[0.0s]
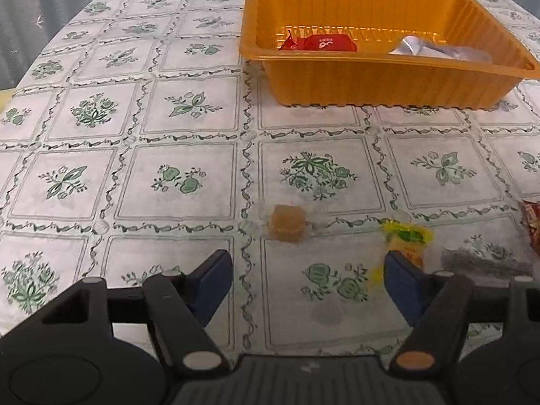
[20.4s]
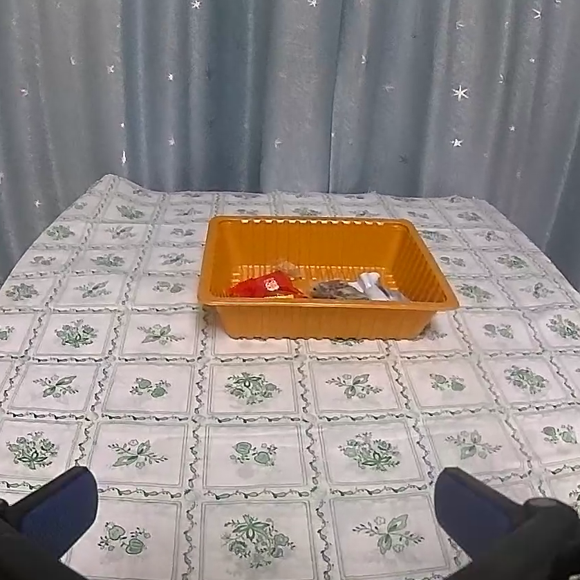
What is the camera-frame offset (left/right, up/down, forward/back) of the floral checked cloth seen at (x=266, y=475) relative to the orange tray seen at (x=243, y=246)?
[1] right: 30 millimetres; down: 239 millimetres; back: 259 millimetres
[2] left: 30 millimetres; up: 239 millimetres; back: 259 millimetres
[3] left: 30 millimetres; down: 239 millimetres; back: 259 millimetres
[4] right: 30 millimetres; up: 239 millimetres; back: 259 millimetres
1
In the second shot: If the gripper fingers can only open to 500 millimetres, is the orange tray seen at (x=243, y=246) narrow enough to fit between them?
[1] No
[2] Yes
2
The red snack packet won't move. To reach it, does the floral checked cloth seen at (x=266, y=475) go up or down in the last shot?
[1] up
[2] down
1
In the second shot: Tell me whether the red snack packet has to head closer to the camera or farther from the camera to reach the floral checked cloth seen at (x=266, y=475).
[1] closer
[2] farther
1
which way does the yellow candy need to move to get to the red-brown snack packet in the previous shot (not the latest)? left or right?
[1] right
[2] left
1
